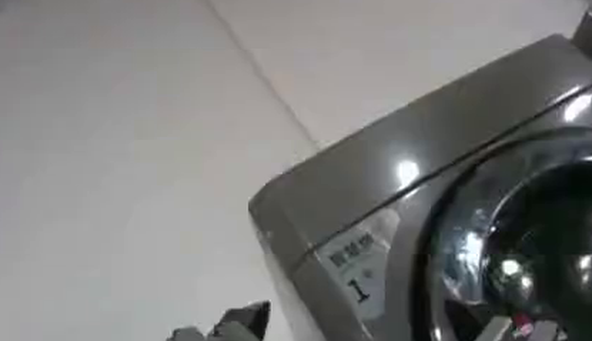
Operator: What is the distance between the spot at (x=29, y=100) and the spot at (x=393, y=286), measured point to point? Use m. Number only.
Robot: 2.05
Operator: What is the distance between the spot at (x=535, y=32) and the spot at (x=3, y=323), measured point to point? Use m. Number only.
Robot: 2.39
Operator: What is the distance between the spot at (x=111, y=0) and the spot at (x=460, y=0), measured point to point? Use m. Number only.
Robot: 1.74
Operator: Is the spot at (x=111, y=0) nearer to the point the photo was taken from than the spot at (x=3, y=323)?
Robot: no
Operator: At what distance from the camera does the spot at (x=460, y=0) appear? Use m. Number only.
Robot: 2.29
